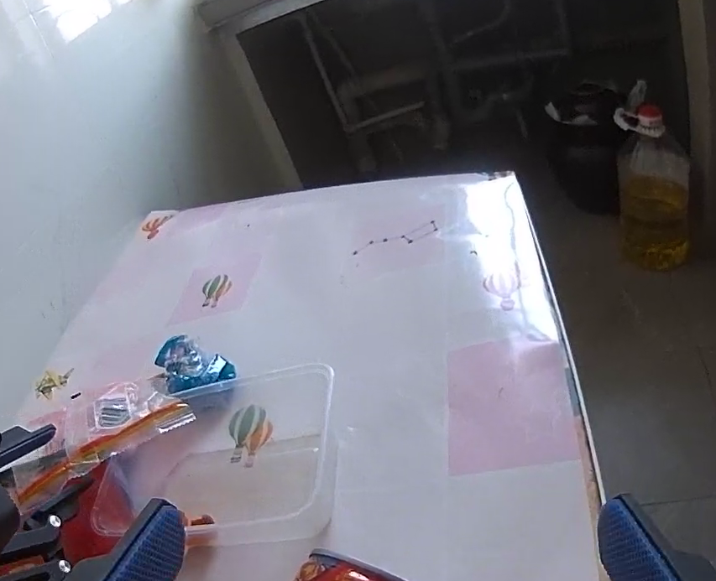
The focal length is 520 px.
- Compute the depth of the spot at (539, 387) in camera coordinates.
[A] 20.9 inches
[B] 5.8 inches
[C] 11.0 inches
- C
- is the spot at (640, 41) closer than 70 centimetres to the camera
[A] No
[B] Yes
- A
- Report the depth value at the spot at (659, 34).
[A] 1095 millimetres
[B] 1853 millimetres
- A
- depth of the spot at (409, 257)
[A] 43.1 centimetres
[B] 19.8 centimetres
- A
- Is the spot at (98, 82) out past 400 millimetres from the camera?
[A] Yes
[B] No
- A
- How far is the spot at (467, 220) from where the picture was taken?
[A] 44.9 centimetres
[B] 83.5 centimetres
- A
